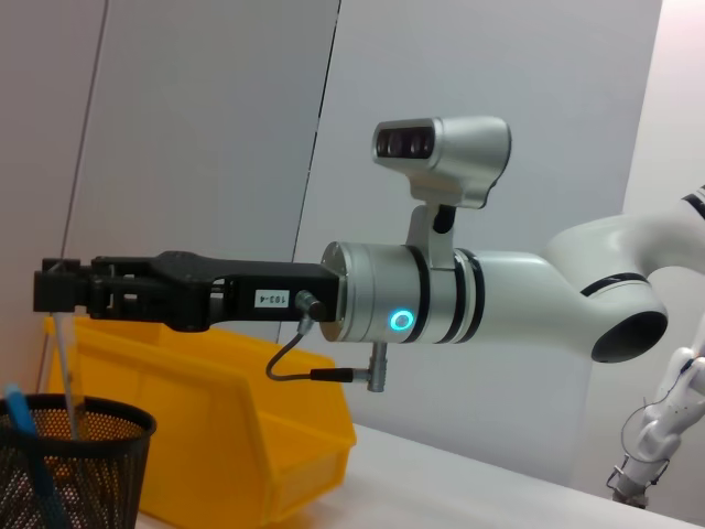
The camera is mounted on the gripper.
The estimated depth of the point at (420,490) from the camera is 25.5 inches.
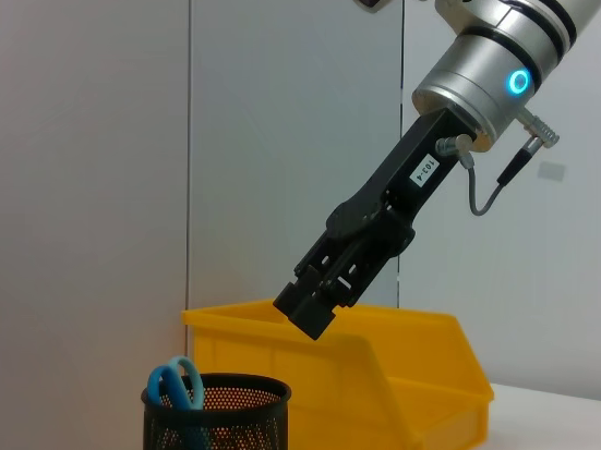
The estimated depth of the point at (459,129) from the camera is 15.8 inches.
